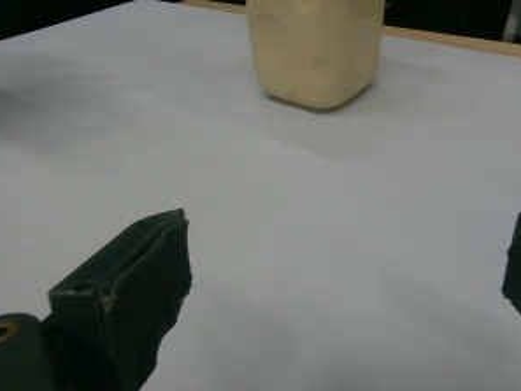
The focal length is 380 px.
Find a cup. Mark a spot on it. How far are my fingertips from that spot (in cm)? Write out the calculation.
Where the fingertips would meet: pixel (338, 232), depth ≈ 11.2 cm
Cup: pixel (318, 44), depth ≈ 25.4 cm
Ahead = object depth − fingertip depth = 25.4 − 11.2 = 14.2 cm
Right of the fingertips ≈ -0.2 cm
Down from the fingertips ≈ -11.7 cm
Straight-line distance = √(ahead² + right² + down²) = √(14.2² + (-0.2)² + (-11.7)²) = 18.4 cm
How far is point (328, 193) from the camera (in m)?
0.222
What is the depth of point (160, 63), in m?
0.390
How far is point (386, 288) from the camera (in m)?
0.172
